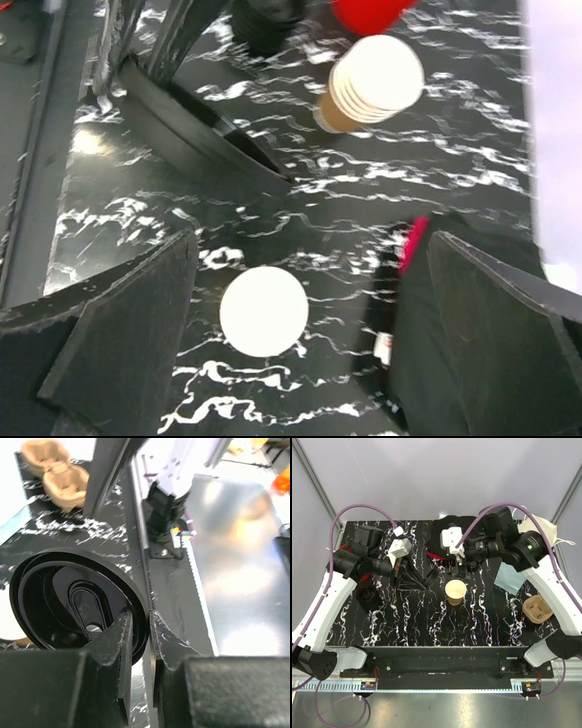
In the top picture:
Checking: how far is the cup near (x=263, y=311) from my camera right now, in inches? Looks like 16.4 in.
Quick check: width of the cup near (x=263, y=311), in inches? Just about 3.6 in.
